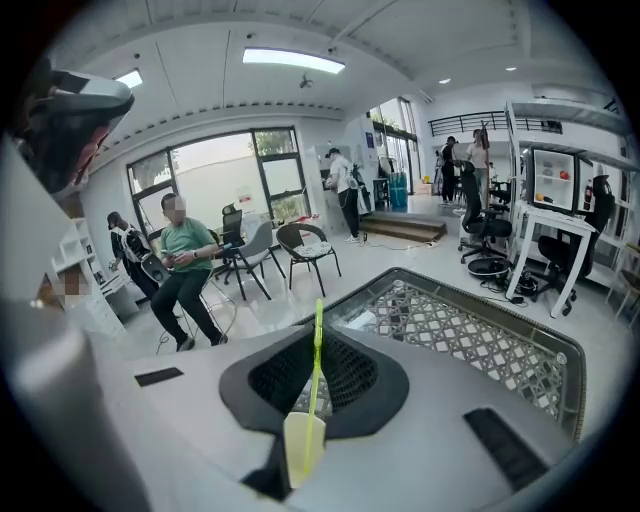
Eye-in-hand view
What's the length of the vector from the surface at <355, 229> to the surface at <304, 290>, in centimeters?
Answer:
It's about 140.5 centimeters.
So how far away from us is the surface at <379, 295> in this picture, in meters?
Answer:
About 0.412 meters from the camera.
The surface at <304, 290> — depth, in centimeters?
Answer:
About 153.9 centimeters.
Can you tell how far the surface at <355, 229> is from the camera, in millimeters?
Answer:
The surface at <355, 229> sits about 2440 millimeters away.
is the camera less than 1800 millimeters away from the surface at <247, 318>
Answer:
yes
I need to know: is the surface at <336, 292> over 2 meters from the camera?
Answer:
no
